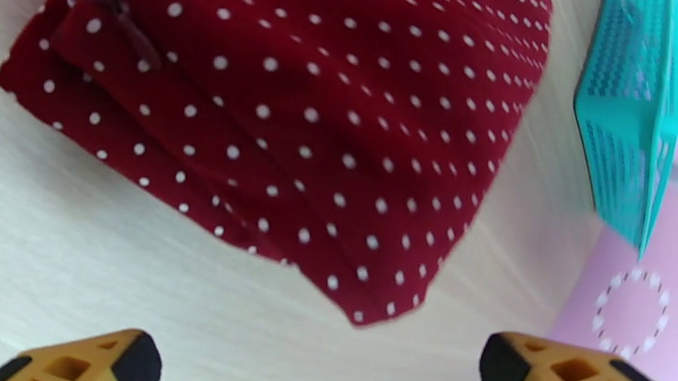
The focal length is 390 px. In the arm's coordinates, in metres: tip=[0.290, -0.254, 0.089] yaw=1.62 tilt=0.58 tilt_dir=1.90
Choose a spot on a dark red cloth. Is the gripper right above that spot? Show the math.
Dark red cloth: at (348, 35)
Going straight down, the gripper lands at: (232, 254)
Offset right in the picture ≈ 0.034 m
Offset up in the picture ≈ 0.077 m
Picture right, in the arm's axes = (cos(yaw), sin(yaw)) = (cos(1.62), sin(1.62)) = (-0.049, 0.999)
Picture up, in the arm's axes = (-sin(yaw), cos(yaw)) = (-0.999, -0.049)
Move = offset right × picture right + offset up × picture up = 0.034 × (-0.049, 0.999) + 0.077 × (-0.999, -0.049) = (-0.079, 0.030) m
Target = tip + move = (0.290, -0.254) + (-0.079, 0.030) = (0.211, -0.224) m
Distance to move = √((-0.079)² + 0.030²) = 0.085 m
Lined up (within 0.02 m)? 0.085 ≥ 0.02, so no
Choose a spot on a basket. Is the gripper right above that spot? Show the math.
Basket: at (626, 95)
Going straight down, the gripper lands at: (232, 254)
Offset right in the picture ≈ 0.323 m
Offset up in the picture ≈ 0.061 m
Picture right, in the arm's axes = (cos(yaw), sin(yaw)) = (cos(1.62), sin(1.62)) = (-0.049, 0.999)
Picture up, in the arm's axes = (-sin(yaw), cos(yaw)) = (-0.999, -0.049)
Move = offset right × picture right + offset up × picture up = 0.323 × (-0.049, 0.999) + 0.061 × (-0.999, -0.049) = (-0.077, 0.320) m
Target = tip + move = (0.290, -0.254) + (-0.077, 0.320) = (0.213, 0.066) m
Distance to move = √((-0.077)² + 0.320²) = 0.329 m
Lined up (within 0.02 m)? 0.329 ≥ 0.02, so no
